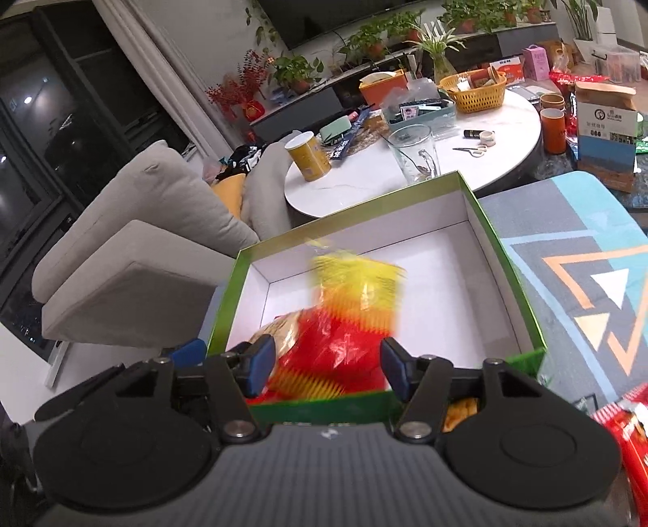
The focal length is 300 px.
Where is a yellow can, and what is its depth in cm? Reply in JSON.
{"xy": [311, 159], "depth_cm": 73.9}
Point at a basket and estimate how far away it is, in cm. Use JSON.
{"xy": [487, 97], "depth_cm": 59.6}
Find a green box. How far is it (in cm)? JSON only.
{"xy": [464, 304], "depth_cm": 24.6}
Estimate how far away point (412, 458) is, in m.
0.046
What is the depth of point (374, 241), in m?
0.335
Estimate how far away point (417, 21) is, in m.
1.518
